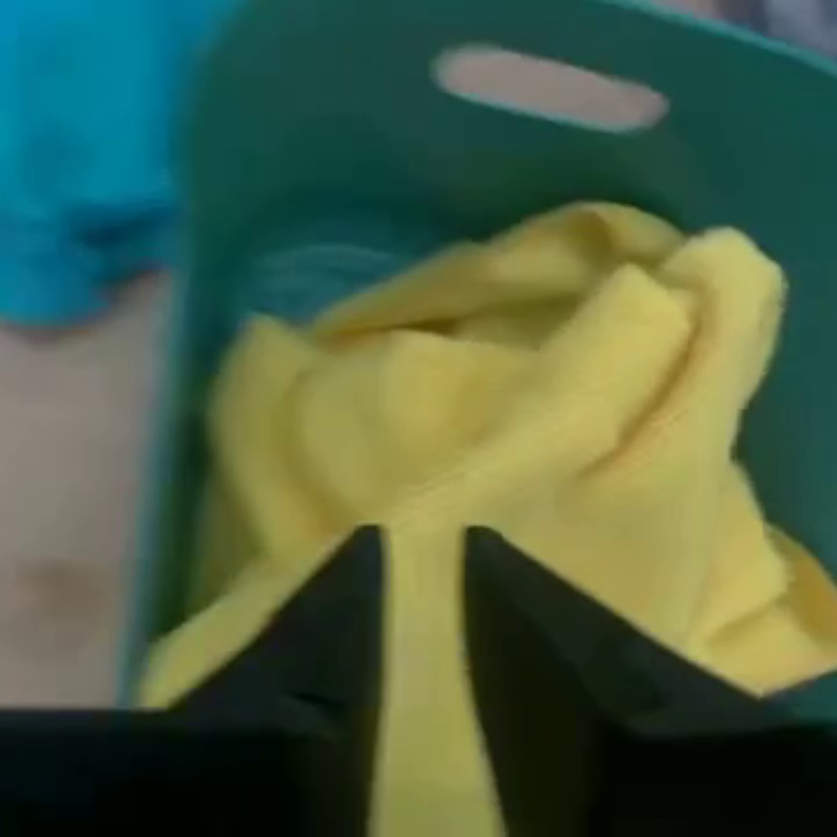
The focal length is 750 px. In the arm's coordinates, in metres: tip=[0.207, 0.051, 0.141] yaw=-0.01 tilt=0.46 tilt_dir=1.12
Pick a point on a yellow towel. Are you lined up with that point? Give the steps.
Yellow towel: at (540, 396)
Going straight down, the gripper lands at: (342, 513)
Gap right in the image ≈ 0.034 m
Gap up in the image ≈ 0.025 m
Image right, in the arm's axes = (cos(yaw), sin(yaw)) = (cos(-0.01), sin(-0.01)) = (1.000, -0.010)
Image up, in the arm's axes = (-sin(yaw), cos(yaw)) = (0.010, 1.000)
Move = gap right × image right + gap up × image up = 0.034 × (1.000, -0.010) + 0.025 × (0.010, 1.000) = (0.034, 0.025) m
Goal = tip + move = (0.207, 0.051) + (0.034, 0.025) = (0.241, 0.076) m
Distance to move = √(0.034² + 0.025²) = 0.042 m
Lined up (within 0.02 m)? 0.042 ≥ 0.02, so no
